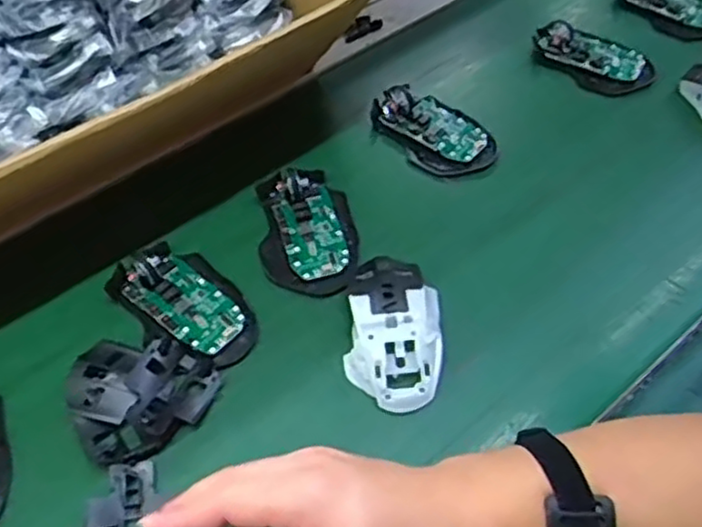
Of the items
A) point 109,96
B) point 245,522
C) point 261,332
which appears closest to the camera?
point 245,522

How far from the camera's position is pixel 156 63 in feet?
1.871

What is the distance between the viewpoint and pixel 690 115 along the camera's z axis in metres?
0.598

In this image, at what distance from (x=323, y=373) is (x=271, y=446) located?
0.058 meters

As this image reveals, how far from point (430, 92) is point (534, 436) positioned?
354mm

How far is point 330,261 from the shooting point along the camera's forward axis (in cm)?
52.0

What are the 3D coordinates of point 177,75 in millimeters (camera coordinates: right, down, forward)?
(-143, -155, 584)

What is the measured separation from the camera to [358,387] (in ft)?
1.522

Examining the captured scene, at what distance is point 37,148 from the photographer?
54.9cm

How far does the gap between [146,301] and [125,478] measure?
0.127m

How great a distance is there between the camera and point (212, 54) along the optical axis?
59.9 centimetres

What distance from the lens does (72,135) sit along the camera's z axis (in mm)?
555

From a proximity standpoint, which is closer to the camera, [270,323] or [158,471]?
[158,471]

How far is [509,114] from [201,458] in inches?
15.20

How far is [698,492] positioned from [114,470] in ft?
1.095

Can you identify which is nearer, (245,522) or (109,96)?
(245,522)

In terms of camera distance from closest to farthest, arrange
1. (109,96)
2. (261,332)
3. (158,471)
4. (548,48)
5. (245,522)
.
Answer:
(245,522) < (158,471) < (261,332) < (109,96) < (548,48)

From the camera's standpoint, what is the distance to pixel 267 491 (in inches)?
13.19

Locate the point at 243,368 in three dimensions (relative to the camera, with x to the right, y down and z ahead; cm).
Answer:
(-7.3, 7.1, 47.7)

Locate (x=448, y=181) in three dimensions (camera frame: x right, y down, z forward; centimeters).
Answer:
(8.2, -6.9, 57.7)

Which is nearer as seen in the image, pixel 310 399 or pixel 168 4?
pixel 310 399

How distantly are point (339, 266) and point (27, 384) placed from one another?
22.6 centimetres

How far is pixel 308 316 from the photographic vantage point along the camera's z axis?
19.60 inches
